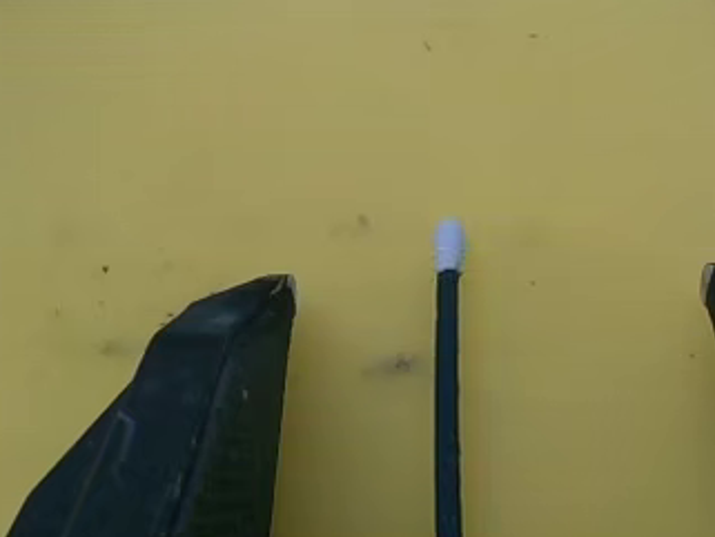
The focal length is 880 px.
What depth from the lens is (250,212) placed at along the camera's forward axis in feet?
0.39

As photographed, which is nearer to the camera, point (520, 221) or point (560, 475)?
point (560, 475)

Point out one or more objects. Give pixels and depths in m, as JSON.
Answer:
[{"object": "match", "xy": [448, 457], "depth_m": 0.096}]

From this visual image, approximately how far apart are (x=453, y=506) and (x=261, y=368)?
0.03 meters

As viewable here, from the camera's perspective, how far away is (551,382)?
101 millimetres

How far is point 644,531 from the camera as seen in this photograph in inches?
3.50

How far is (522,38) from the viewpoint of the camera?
0.14 m

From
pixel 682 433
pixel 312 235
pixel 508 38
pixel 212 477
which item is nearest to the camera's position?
pixel 212 477

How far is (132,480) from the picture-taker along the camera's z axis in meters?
0.07

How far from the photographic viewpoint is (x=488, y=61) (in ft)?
0.46

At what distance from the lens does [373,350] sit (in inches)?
4.12

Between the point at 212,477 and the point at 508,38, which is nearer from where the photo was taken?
the point at 212,477

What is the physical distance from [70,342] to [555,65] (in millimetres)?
86

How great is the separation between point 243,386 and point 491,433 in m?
0.03

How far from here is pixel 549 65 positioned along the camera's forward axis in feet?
0.46

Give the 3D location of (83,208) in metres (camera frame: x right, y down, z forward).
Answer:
(-0.036, -0.008, 0.120)

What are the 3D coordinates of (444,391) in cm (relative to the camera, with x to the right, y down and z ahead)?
(1.0, 1.4, 10.0)

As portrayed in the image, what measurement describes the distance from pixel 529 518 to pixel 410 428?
1.6cm
